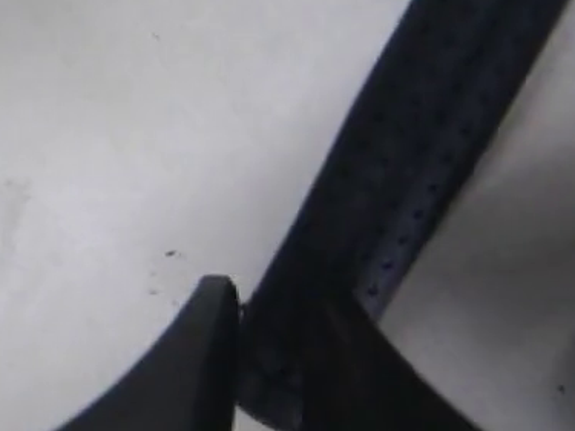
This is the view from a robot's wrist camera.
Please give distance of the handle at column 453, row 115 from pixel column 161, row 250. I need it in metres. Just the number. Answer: 0.069
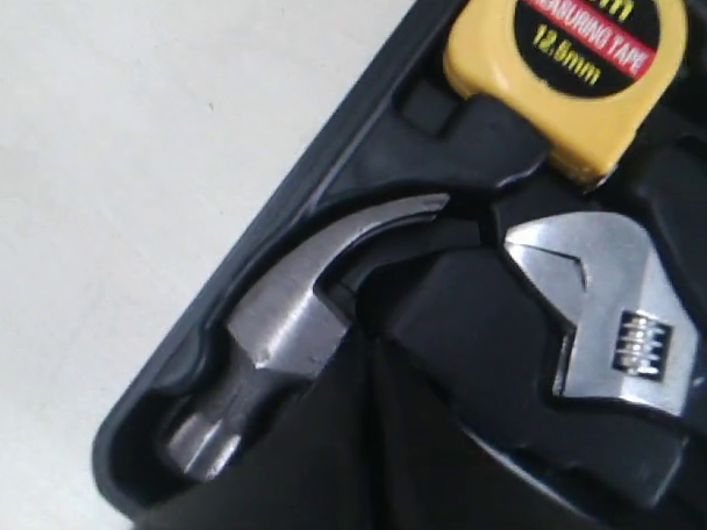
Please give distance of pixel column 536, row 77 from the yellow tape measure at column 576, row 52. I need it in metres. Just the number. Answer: 0.014
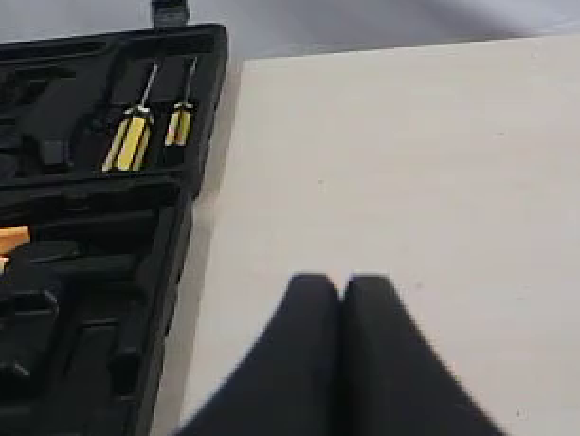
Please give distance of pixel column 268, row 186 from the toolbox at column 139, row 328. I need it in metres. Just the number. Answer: 0.161
